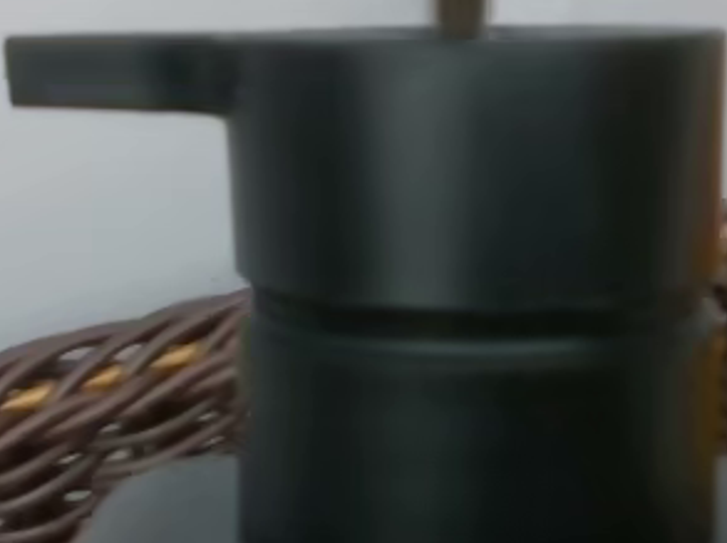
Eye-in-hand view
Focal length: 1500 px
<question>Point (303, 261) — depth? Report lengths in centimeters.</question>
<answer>9.5 cm</answer>
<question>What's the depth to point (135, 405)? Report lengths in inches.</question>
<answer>9.5 in</answer>
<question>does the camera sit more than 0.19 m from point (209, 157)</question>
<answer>yes</answer>
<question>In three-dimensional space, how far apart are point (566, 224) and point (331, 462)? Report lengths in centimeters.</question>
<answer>2.2 cm</answer>
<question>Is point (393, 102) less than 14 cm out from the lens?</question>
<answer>yes</answer>
